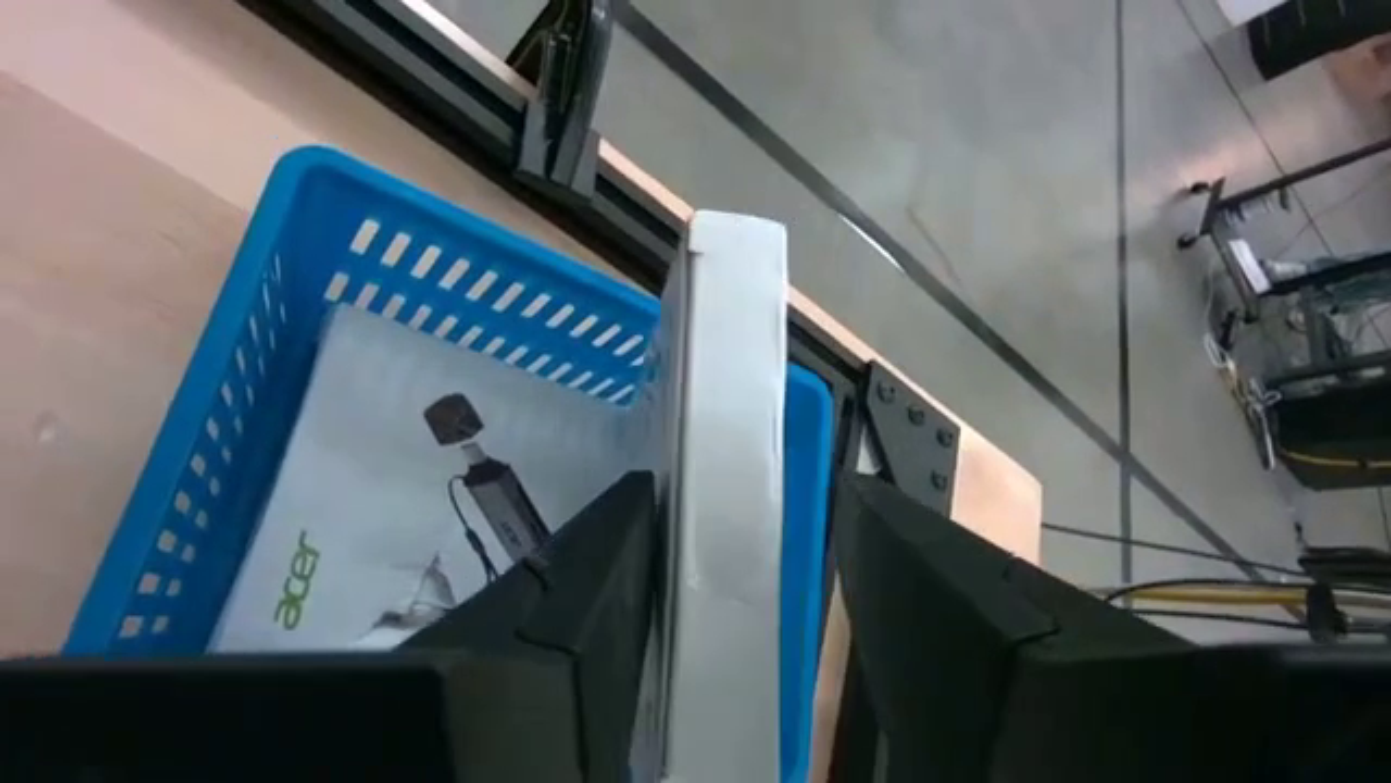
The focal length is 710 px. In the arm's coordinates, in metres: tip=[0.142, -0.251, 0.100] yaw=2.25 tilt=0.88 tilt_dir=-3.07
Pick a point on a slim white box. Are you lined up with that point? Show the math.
Slim white box: pixel (727, 414)
Where the gripper would land if it went straight down: (761, 507)
Offset right in the image ~ -0.012 m
Offset up in the image ~ 0.011 m
Image right, in the arm's axes = (cos(yaw), sin(yaw)) = (cos(2.25), sin(2.25)) = (-0.628, 0.778)
Image up, in the arm's axes = (-sin(yaw), cos(yaw)) = (-0.778, -0.628)
Move = offset right * image right + offset up * image up = -0.012 * (-0.628, 0.778) + 0.011 * (-0.778, -0.628) = (-0.001, -0.016) m
New position = tip + move = (0.142, -0.251) + (-0.001, -0.016) = (0.141, -0.267) m
Length of the move = sqrt((-0.001)**2 + (-0.016)**2) = 0.016 m
Lined up (within 0.02 m)? 0.016 < 0.02, so yes
